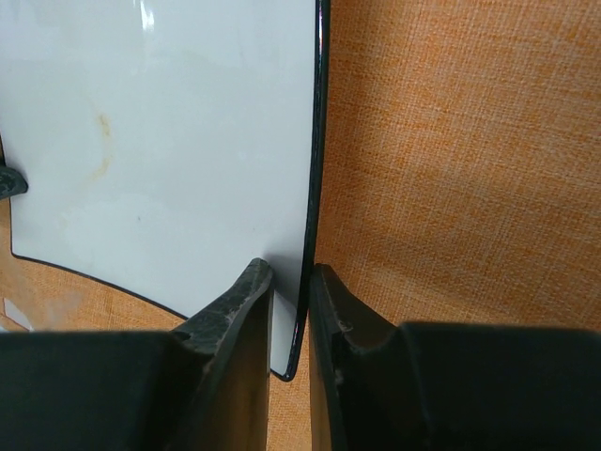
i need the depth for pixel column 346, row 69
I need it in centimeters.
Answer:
About 15.0 centimetres
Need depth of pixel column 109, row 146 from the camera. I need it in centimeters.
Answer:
About 19.7 centimetres
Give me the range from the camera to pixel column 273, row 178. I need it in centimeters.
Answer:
About 14.9 centimetres
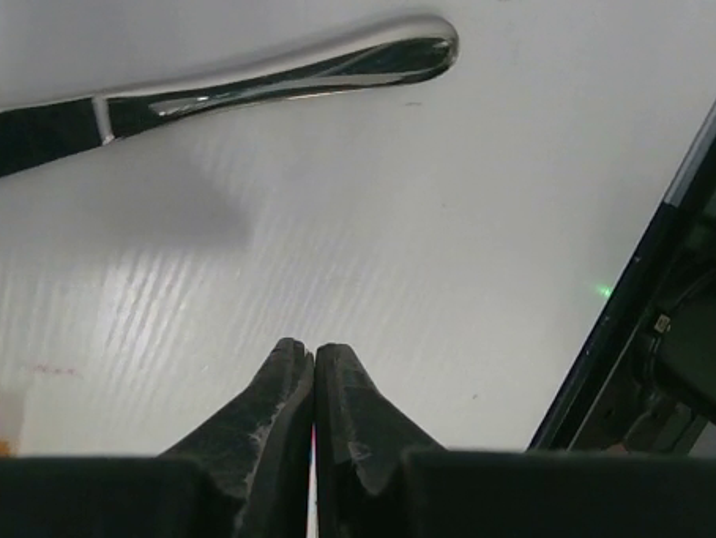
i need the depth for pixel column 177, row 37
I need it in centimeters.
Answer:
About 14.6 centimetres
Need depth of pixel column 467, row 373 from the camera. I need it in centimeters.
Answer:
About 24.8 centimetres
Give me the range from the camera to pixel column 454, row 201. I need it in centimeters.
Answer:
About 20.8 centimetres
